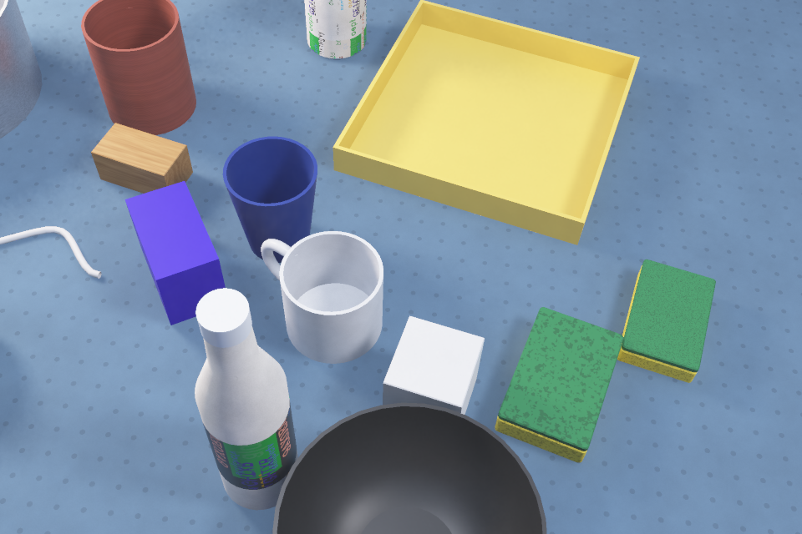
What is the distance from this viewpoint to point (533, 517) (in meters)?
0.62

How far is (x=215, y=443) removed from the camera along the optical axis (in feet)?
1.96

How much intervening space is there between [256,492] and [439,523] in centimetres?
13.9

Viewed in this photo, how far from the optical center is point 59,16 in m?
1.01

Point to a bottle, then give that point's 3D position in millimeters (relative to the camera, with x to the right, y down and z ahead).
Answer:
(243, 403), at (-98, 85, 554)

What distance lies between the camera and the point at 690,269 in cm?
82.5

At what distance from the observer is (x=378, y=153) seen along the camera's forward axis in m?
0.90

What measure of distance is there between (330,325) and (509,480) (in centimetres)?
18.3

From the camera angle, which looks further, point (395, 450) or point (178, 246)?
point (178, 246)

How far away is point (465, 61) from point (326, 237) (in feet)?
1.12

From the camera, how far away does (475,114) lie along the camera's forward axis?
0.93 metres

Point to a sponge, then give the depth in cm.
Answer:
(560, 385), 71.6 cm

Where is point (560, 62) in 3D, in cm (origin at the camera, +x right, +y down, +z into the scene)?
(17.7, -22.8, 98.6)

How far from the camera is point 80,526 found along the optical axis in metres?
0.66

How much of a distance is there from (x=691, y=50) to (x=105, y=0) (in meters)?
0.63

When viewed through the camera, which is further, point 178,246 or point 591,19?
point 591,19

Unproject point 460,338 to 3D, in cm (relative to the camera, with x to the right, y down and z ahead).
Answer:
(4.7, 5.6, 69.3)

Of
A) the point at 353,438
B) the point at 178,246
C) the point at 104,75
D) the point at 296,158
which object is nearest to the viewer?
the point at 353,438

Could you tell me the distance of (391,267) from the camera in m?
0.82
